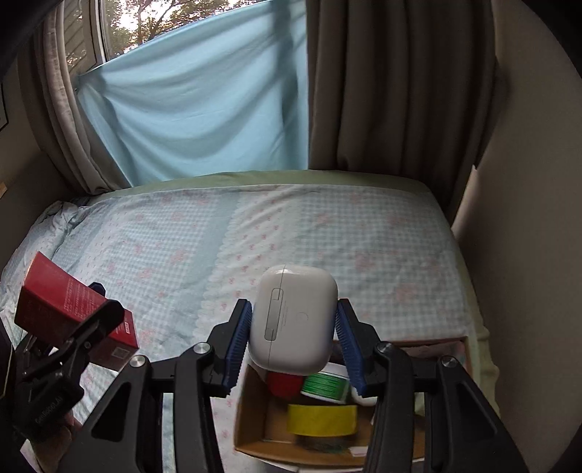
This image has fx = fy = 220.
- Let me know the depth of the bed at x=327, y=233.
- Around 48 centimetres.
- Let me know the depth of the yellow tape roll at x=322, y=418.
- Around 20 centimetres.
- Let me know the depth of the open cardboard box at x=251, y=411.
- Around 22 centimetres.
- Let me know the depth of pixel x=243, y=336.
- Around 9 centimetres.
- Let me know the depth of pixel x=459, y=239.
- Around 64 centimetres.
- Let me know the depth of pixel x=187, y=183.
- Around 66 centimetres.
